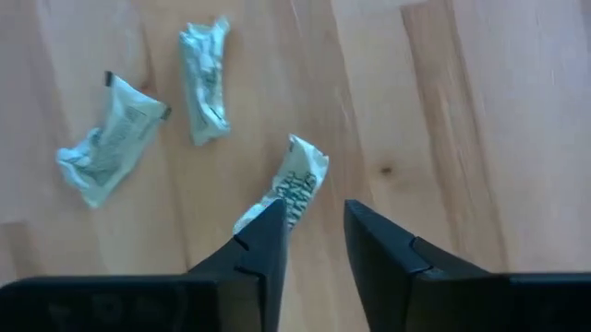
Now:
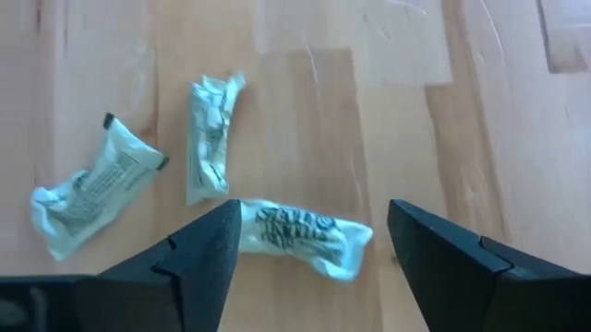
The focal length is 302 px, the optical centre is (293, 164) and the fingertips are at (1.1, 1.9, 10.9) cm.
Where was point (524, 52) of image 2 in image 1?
out of view
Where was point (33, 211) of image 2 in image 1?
[62, 168]
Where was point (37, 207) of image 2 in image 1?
[64, 165]
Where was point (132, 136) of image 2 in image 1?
[135, 91]
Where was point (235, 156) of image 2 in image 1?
[231, 96]
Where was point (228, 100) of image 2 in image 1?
[216, 44]
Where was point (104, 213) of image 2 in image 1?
[124, 162]
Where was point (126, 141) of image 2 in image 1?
[130, 96]
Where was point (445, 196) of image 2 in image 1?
[424, 109]
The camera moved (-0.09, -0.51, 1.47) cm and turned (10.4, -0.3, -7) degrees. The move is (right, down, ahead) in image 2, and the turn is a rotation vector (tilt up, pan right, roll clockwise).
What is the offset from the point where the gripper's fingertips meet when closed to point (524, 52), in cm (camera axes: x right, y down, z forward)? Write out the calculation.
Same point in image 1: out of view, so can't triangulate
Estimated depth ≈ 12.8 cm
Right of the camera ≈ 10.0 cm
Down from the camera ≈ -4.9 cm
From the fingertips = (right, down, depth) − fingertips = (10.0, -4.9, 12.8) − (1.1, 1.9, 10.9) = (8.9, -6.8, 1.9) cm
Is that point where the fingertips would close? no
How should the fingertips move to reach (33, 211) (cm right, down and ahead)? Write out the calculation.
Same point in image 1: (62, 168)
Lens distortion: small
Without the rotation = (62, 168) rotated by (-10.4, 0.3, 7) degrees = (60, 195)
Disparity in x = 60 − 33 = 27 px
Pixels from centre = 60 − 293 = -233 px
Depth = (focal length × move right − pixels from centre × move ahead) / disparity = (302 × (-0.09) − (-233) × 1.47) / 27 = (-27.18 − (-342.51)) / 27 = 315.33 / 27 = 11.7 cm
Right of the camera = (x − centre x) × depth / focal length = (33 − 293) × 11.7 / 302 = -10.1 cm
Down from the camera = (y − centre y) × depth / focal length = (211 − 164) × 11.7 / 302 = 1.8 cm
From the fingertips = (right, down, depth) − fingertips = (-10.1, 1.8, 11.7) − (1.1, 1.9, 10.9) = (-11.2, -0.1, 0.8) cm
Is that point where the fingertips would close? no
